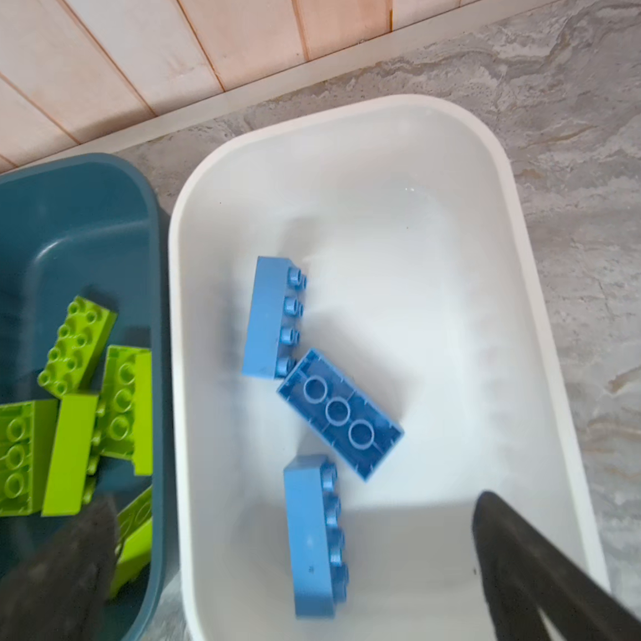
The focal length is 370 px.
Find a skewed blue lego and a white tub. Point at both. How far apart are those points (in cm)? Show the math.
Skewed blue lego: at (325, 397), depth ≈ 19.9 cm
White tub: at (373, 189), depth ≈ 23.2 cm
Gap in the image plane ≈ 11.8 cm
Depth gap = 23.2 − 19.9 = 3.3 cm
Distance = √(gap in the image plane² + depth gap²) = √(11.8² + 3.3²) = 12.3 cm
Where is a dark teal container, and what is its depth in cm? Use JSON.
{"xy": [59, 231], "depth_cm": 27.9}
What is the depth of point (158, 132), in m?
0.298
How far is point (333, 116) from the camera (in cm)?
18.8
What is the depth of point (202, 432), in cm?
18.2
